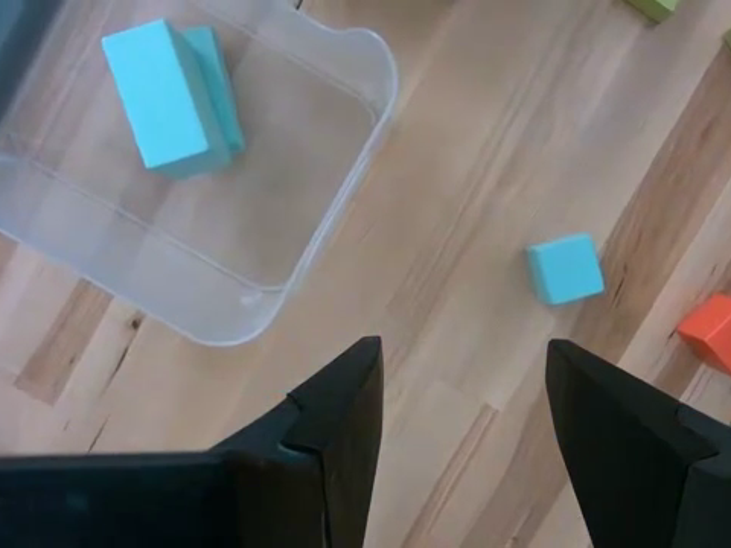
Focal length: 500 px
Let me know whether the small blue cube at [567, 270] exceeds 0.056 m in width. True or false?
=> false
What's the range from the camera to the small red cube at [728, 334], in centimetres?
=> 25
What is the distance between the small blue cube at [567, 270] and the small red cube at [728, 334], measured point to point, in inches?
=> 4
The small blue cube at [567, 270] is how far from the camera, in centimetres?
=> 25
